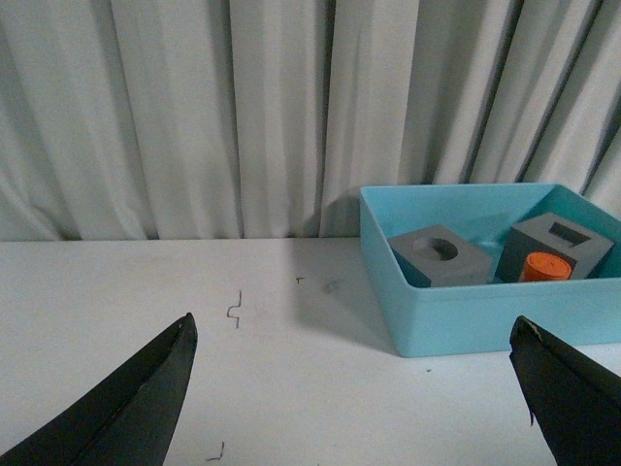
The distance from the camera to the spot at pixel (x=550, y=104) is 20.9 inches.
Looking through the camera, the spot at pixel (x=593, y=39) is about 18.6 inches away.
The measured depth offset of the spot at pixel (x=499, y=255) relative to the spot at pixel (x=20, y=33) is 6.1 inches.
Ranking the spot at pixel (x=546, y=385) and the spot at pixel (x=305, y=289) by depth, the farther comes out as the spot at pixel (x=305, y=289).
